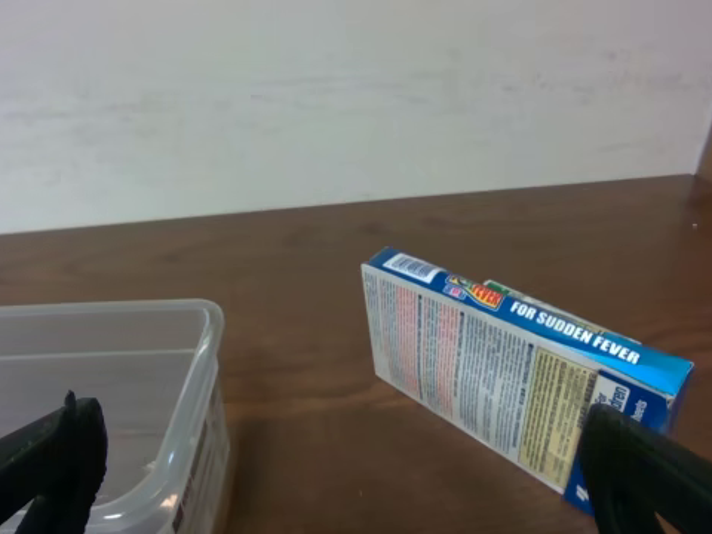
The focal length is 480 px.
Q: Would a 88 millimetres advance of the TCP along its approach vector fall short of the blue-and-white carton located at (x=488, y=355)?
A: yes
Q: How much lateral travel brings the tool tip in line with the blue-and-white carton located at (x=488, y=355)? A rough figure will do. Spell it out.
A: right seventy-seven millimetres
